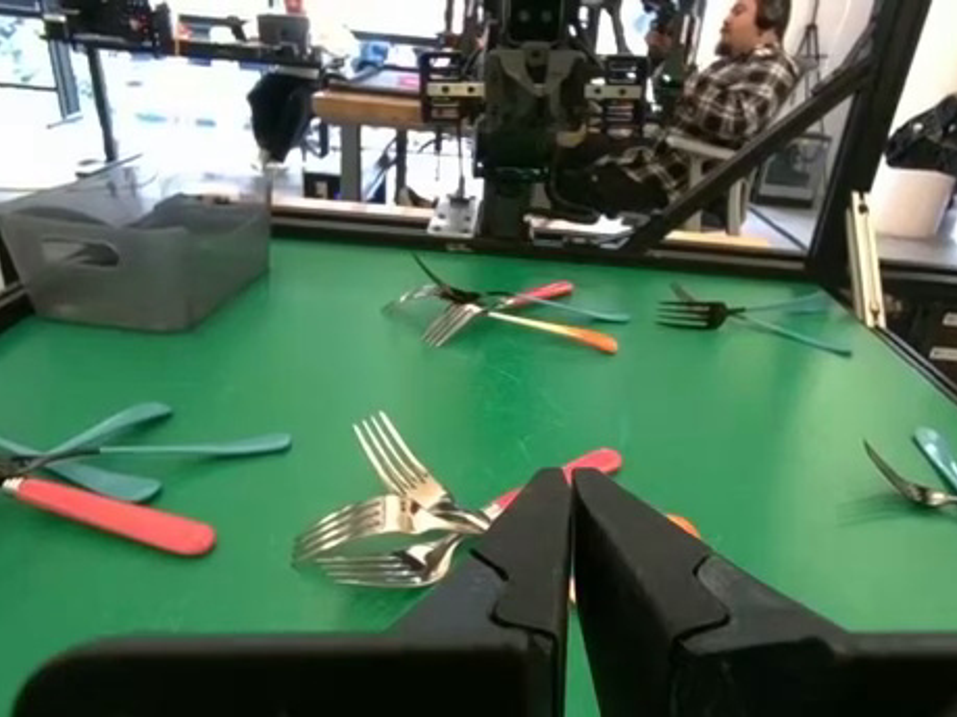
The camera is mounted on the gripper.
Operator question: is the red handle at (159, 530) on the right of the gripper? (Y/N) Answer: N
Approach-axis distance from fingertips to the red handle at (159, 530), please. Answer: 170 mm
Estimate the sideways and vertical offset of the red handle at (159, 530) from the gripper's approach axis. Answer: 170 mm to the left / 114 mm down
